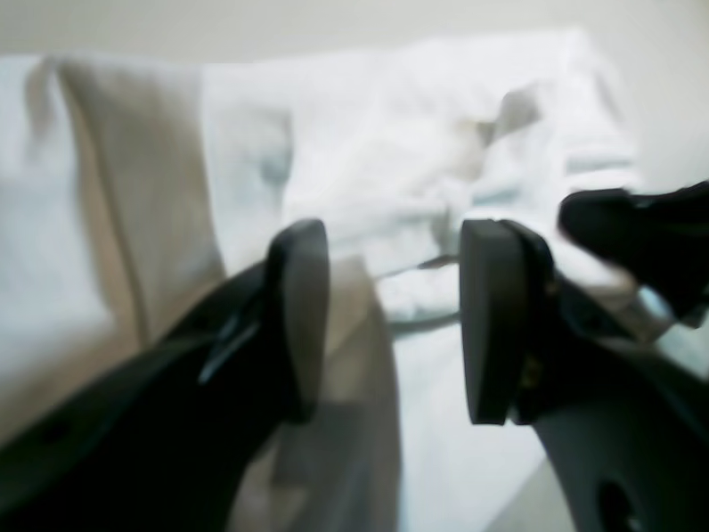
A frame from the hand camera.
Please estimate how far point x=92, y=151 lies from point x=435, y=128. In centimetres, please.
Just about 15 centimetres.
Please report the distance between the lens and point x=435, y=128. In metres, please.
Maybe 0.24 metres.
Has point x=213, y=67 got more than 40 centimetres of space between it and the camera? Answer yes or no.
no
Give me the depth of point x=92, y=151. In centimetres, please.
Point x=92, y=151 sits about 16 centimetres away.
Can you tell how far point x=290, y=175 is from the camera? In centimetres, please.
19 centimetres from the camera.
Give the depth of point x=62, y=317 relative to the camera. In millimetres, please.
Its depth is about 146 millimetres.
